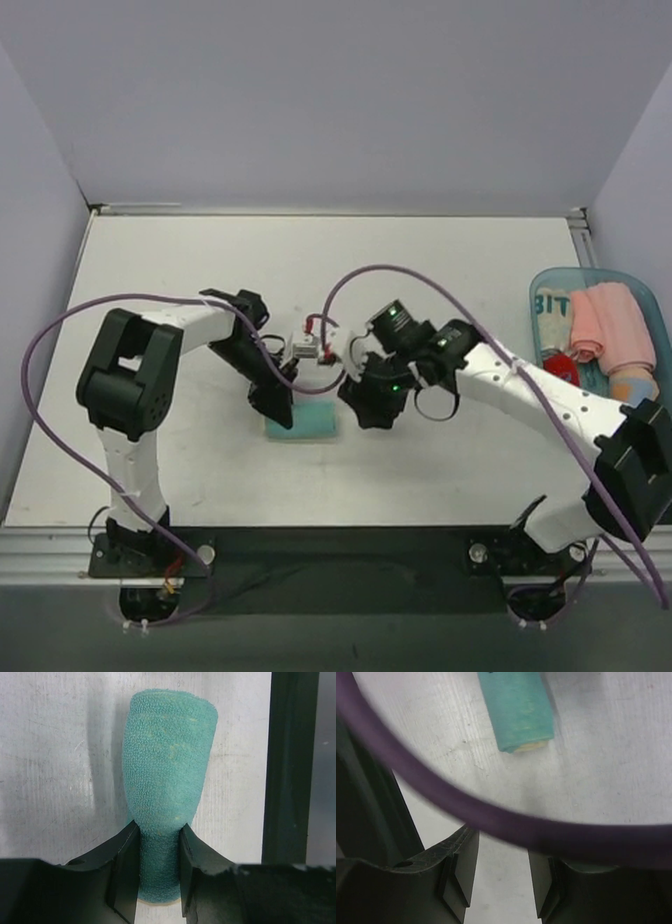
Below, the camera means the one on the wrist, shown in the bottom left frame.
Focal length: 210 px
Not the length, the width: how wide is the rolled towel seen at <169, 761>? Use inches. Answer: approx. 1.8 in
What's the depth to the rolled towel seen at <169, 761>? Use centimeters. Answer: approx. 11.0 cm
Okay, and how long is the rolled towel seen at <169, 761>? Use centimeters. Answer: approx. 10.1 cm
